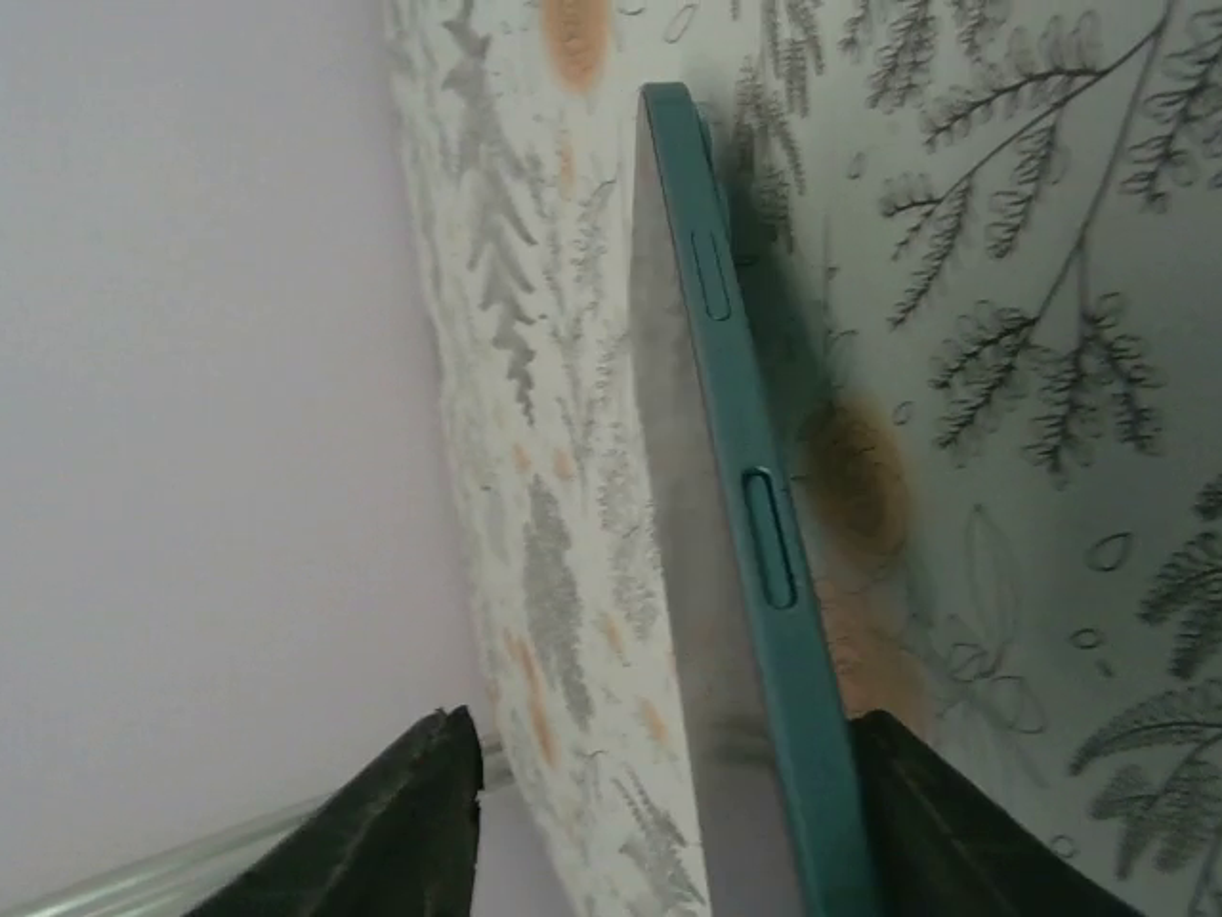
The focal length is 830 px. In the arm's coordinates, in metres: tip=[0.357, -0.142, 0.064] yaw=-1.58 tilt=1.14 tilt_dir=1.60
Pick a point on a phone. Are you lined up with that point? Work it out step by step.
Phone: pixel (764, 717)
Going straight down, the gripper lands at: (1015, 625)
Gap right in the picture ≈ 0.010 m (measured in the arm's xy plane; from this camera angle, the point appears left of the landing spot)
Gap up in the picture ≈ 0.010 m (measured in the arm's xy plane; from this camera angle, the point appears below the landing spot)
Picture right, in the arm's axes = (cos(yaw), sin(yaw)) = (cos(-1.58), sin(-1.58)) = (-0.009, -1.000)
Picture up, in the arm's axes = (-sin(yaw), cos(yaw)) = (1.000, -0.009)
Move = gap right · picture right + gap up · picture up = 0.010 · (-0.009, -1.000) + 0.010 · (1.000, -0.009) = (0.010, -0.010) m
Goal = tip + move = (0.357, -0.142) + (0.010, -0.010) = (0.367, -0.152) m
Distance to move = √(0.010² + (-0.010)²) = 0.014 m
Lined up (within 0.02 m)? 0.014 < 0.02, so yes
